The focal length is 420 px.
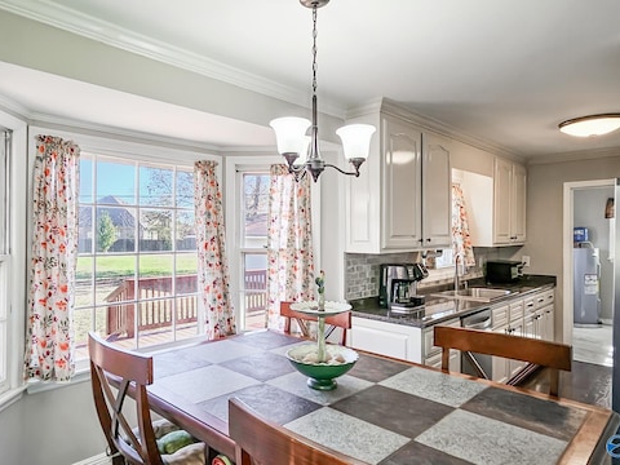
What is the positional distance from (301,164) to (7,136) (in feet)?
5.39

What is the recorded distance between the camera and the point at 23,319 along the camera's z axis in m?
2.24

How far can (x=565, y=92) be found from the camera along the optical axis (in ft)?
9.50

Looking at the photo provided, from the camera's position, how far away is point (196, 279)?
315cm

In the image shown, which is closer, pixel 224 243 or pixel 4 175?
pixel 4 175

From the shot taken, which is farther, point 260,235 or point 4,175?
point 260,235

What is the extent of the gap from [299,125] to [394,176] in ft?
5.27

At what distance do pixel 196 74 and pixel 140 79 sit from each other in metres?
0.33

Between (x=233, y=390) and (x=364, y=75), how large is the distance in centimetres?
186

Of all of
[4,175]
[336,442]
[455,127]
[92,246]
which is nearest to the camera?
[336,442]

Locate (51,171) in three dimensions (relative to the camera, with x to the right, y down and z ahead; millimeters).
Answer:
(-1476, -350, 2292)

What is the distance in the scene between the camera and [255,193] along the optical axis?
329 cm

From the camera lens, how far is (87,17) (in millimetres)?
1703

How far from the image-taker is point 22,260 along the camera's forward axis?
2229mm

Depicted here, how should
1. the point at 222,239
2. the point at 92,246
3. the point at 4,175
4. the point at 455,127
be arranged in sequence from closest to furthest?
1. the point at 4,175
2. the point at 92,246
3. the point at 222,239
4. the point at 455,127

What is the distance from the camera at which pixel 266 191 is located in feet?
10.8

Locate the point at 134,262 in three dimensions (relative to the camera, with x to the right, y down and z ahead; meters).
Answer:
(-1.21, 0.21, 2.82)

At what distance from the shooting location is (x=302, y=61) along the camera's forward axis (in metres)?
2.24

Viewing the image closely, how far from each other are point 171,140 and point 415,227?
1.94m

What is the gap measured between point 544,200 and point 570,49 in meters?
3.36

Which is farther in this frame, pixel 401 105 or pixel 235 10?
pixel 401 105

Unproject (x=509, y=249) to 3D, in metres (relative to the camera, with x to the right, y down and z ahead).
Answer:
(2.48, 0.22, 5.51)

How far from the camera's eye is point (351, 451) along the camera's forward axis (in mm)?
1137
